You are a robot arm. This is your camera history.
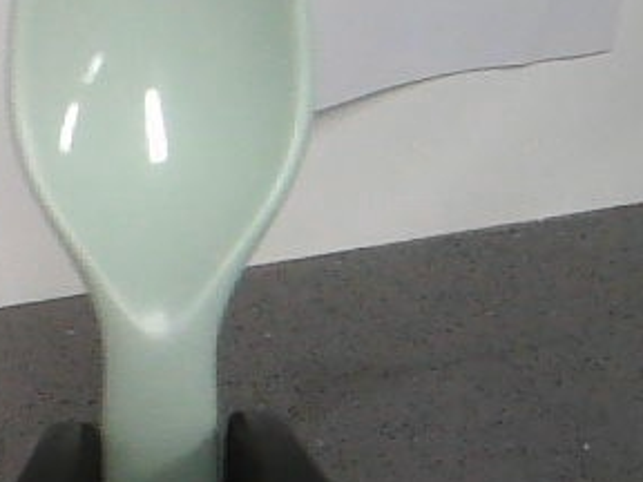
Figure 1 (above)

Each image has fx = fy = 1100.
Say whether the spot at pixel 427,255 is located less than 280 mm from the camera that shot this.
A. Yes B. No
B.
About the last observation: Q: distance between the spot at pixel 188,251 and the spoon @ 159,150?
14 mm
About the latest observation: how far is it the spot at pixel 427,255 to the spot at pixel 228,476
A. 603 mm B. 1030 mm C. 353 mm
A.
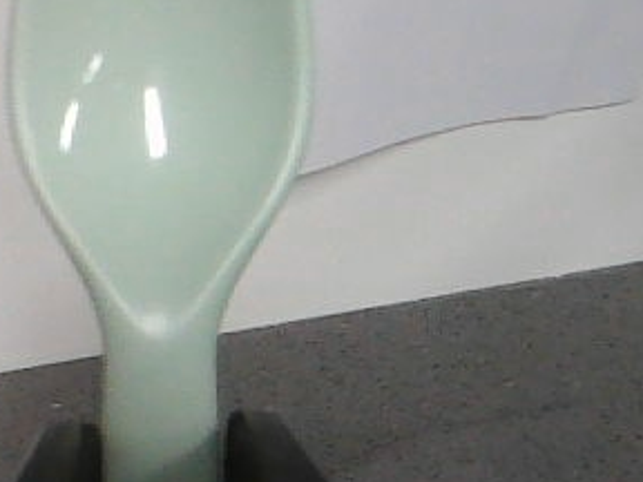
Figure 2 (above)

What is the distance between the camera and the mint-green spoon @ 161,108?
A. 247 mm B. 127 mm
B.
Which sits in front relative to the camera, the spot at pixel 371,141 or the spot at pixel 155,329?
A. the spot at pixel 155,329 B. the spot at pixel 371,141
A.
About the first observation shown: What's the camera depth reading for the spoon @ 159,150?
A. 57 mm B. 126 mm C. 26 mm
B.
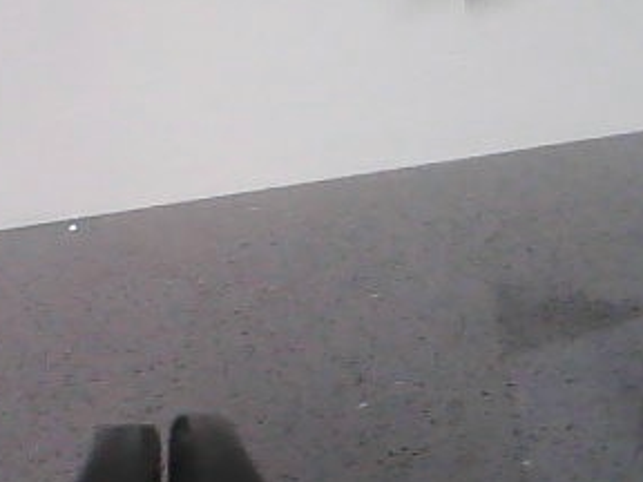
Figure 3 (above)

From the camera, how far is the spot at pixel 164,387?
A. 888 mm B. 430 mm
B.
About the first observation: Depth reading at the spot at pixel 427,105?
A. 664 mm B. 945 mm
A.
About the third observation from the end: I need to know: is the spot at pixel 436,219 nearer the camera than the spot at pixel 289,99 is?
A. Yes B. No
B.
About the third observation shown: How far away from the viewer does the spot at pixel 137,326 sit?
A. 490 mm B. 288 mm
A.
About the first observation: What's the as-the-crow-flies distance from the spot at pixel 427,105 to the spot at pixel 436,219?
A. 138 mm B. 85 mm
B.
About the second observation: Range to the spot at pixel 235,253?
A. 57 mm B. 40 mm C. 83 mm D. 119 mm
D.
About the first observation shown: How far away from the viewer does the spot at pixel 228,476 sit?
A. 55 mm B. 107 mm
B.
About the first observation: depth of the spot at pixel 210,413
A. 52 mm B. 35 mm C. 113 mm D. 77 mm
C.
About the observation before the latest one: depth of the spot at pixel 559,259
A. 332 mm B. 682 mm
B.
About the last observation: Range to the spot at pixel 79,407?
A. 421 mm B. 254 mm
A.
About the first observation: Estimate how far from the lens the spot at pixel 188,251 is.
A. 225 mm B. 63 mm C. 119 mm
C.
